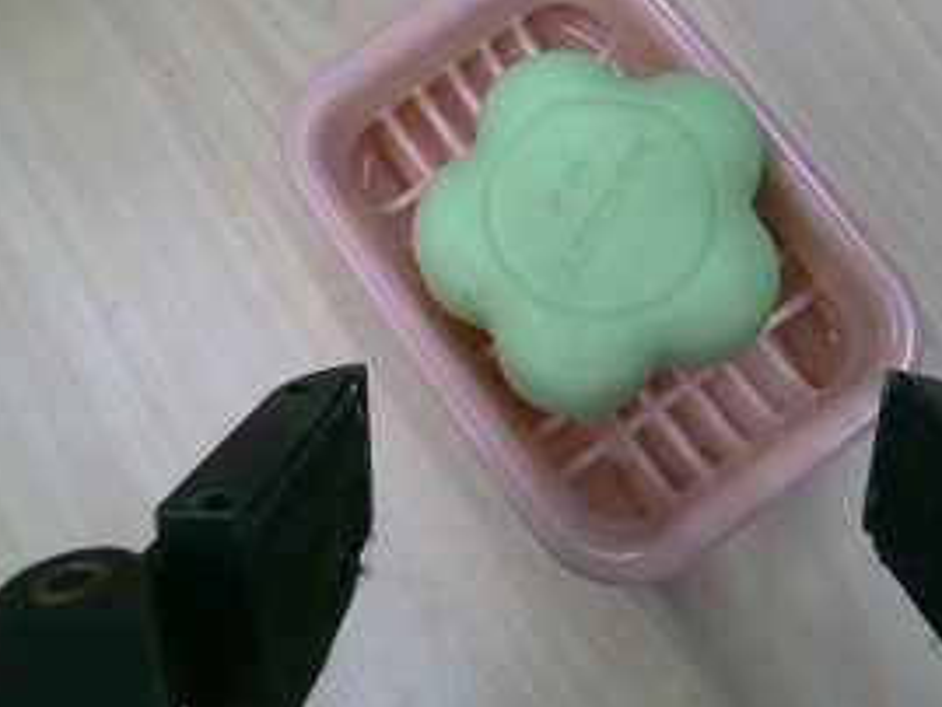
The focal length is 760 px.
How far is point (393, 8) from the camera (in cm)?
19.3
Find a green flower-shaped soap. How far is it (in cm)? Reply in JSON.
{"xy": [600, 253], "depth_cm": 12.6}
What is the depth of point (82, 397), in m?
0.18
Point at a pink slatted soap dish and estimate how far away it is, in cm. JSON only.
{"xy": [330, 124], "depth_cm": 15.6}
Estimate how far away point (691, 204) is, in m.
0.13
